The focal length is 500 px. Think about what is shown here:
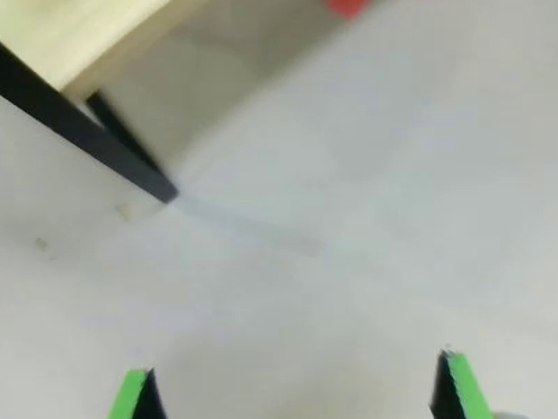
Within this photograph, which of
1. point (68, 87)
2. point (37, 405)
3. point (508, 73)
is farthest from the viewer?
point (508, 73)

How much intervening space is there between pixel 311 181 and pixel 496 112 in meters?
0.135

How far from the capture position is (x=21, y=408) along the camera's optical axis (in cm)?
28.1

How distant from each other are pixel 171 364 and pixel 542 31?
345 millimetres

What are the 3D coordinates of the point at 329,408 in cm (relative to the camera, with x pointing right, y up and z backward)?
(3.1, -11.9, -28.2)

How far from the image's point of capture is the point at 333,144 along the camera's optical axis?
30.6cm

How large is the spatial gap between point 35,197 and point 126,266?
0.081 m

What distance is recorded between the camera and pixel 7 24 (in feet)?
0.487

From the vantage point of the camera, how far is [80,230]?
0.299 metres

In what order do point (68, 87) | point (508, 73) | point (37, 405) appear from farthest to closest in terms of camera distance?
point (508, 73) > point (37, 405) > point (68, 87)

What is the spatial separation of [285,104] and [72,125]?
0.567ft

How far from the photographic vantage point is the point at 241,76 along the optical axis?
315 millimetres

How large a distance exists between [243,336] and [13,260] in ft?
0.529

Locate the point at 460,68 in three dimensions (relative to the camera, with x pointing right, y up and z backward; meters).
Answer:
(0.122, 0.096, -0.313)

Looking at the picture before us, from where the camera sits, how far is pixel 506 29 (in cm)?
31.7

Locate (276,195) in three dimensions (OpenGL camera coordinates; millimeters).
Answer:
(-1, 8, -301)

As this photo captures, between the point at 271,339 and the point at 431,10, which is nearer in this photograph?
the point at 271,339

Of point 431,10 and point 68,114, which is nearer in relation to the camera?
point 68,114

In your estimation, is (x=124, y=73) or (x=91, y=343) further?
(x=124, y=73)

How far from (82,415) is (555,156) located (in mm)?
356

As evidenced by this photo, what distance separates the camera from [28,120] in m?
0.312

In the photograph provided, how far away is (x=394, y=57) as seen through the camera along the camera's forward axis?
12.39 inches

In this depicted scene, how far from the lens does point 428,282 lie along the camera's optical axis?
292 mm
